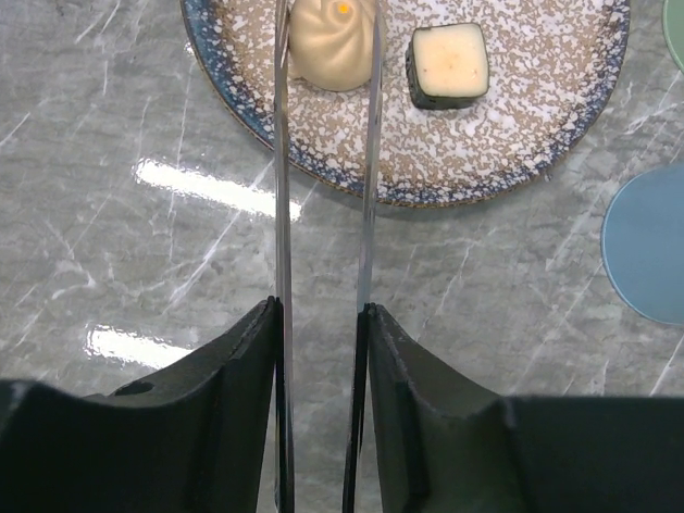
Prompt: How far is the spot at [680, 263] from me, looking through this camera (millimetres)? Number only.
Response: 229

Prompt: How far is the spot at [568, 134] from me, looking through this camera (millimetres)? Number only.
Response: 258

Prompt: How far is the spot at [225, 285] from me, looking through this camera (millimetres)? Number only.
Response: 248

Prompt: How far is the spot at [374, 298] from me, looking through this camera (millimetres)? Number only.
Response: 259

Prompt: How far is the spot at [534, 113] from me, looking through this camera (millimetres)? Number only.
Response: 267

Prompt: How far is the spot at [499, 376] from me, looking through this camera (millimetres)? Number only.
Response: 266

